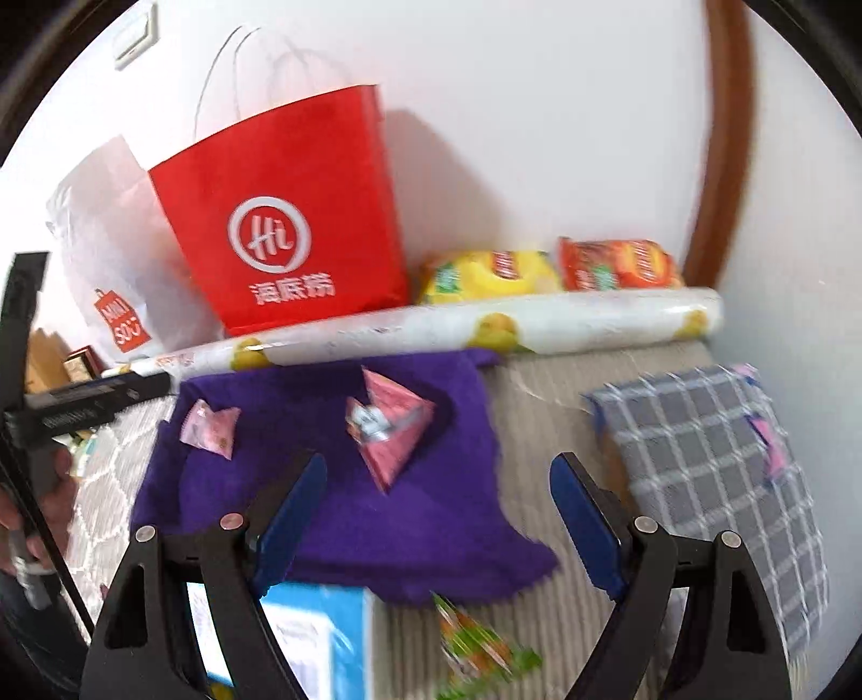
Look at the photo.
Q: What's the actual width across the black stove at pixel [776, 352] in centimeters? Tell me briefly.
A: The camera can't see the black stove from here.
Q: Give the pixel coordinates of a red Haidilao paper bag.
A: [291, 216]
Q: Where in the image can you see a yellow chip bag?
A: [485, 275]
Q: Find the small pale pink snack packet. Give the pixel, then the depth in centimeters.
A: [210, 428], 27.5 cm
